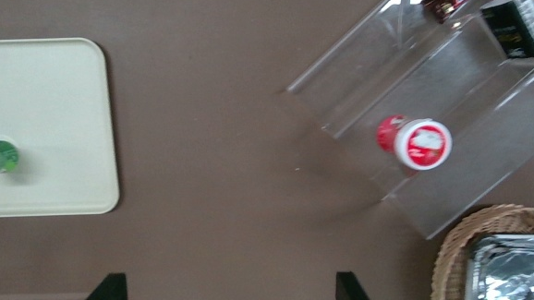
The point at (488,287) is 2.7 inches above the table.
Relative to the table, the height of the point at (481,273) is 3.0 inches.
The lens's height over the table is 21.4 inches.
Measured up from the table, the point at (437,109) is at 0.0 inches.
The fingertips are 15.8 inches off the table.
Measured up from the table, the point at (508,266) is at 2.6 inches.
